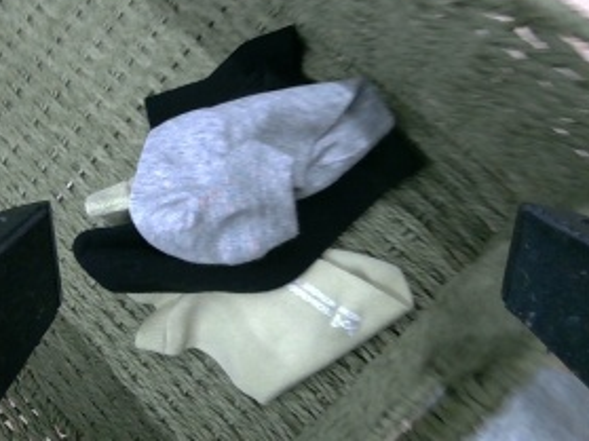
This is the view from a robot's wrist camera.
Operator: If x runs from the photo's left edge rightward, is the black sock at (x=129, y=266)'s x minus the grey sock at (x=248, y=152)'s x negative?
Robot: yes
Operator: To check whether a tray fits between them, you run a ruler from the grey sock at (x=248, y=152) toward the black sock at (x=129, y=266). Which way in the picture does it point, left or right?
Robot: left
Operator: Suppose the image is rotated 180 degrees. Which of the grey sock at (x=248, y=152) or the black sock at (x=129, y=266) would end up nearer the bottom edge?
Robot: the grey sock
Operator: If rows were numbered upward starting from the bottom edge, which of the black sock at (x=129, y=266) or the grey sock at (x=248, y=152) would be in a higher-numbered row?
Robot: the grey sock
